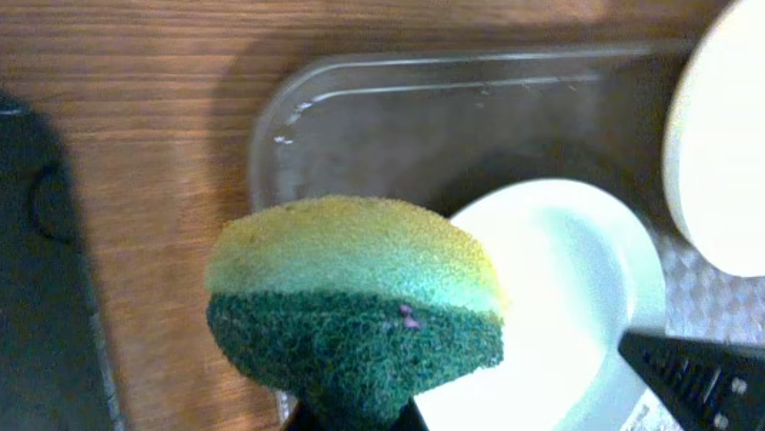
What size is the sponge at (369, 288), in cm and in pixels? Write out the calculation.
Physical size ≈ 4.4 cm
Endpoints: (248, 376), (454, 228)
Apparent size = √((454 − 248)² + (376 − 228)²) = 254 px
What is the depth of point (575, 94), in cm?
25.7
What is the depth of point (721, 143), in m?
0.282
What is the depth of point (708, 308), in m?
0.321
